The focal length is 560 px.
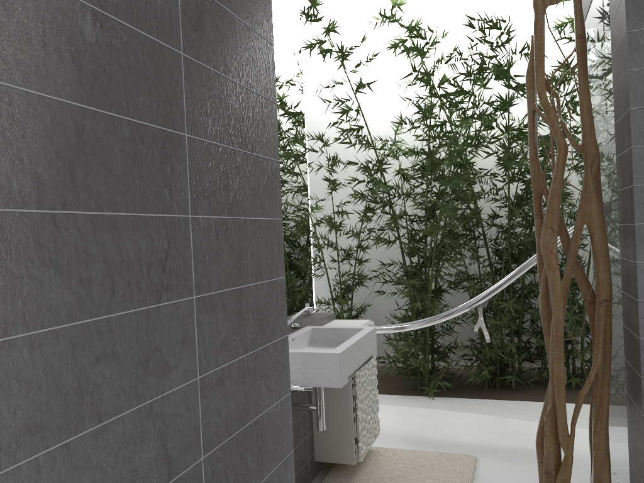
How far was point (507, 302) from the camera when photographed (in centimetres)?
514

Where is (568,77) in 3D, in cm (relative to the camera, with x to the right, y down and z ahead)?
(207, -138, 467)

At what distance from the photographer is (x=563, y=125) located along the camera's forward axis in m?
2.13

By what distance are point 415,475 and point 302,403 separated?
32.3 inches

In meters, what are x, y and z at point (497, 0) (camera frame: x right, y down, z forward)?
(1.87, -2.58, 5.96)

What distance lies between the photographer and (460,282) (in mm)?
5333

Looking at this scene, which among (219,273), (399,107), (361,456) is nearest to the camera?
(219,273)

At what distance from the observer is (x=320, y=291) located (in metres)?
6.69

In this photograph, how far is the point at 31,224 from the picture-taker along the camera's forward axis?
613 millimetres

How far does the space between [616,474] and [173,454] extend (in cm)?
245

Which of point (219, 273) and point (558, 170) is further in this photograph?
point (558, 170)

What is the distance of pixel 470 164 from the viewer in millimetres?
5909

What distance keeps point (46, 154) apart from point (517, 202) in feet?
17.1

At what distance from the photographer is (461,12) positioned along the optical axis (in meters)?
6.08

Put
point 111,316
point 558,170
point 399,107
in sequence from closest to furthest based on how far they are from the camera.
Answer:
1. point 111,316
2. point 558,170
3. point 399,107

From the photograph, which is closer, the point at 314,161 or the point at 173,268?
the point at 173,268

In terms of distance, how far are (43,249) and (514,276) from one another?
11.6 feet

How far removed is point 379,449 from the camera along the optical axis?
340 centimetres

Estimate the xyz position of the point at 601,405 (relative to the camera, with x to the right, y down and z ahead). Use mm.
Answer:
(1051, 616, 2096)

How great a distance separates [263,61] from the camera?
122 cm

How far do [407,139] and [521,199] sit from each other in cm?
151

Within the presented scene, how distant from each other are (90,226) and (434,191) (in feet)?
17.2

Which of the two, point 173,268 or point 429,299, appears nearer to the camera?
point 173,268
